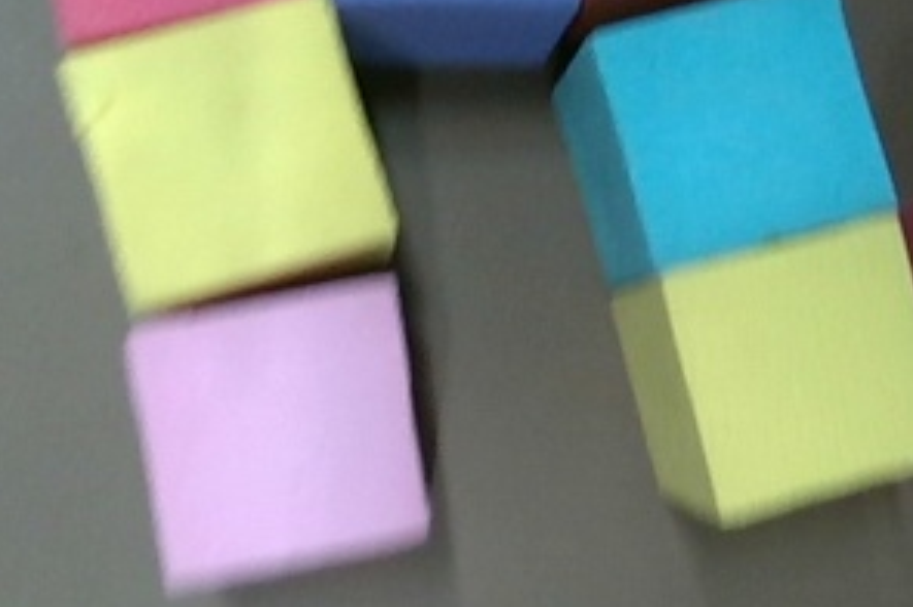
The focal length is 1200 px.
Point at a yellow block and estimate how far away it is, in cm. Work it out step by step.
Pixel: (221, 125)
Edge pixels: (97, 189), (367, 120)
Span in pixels = √((367 − 97)² + (189 − 120)²) = 279 px
Actual span ≈ 6.4 cm
Distance from the camera = focal length × actual span ÷ span in pixels = 1200 × 6.4 ÷ 279 = 27.5 cm
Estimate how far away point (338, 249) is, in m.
0.278
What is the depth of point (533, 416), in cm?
34.1
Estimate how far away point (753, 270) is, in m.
0.281
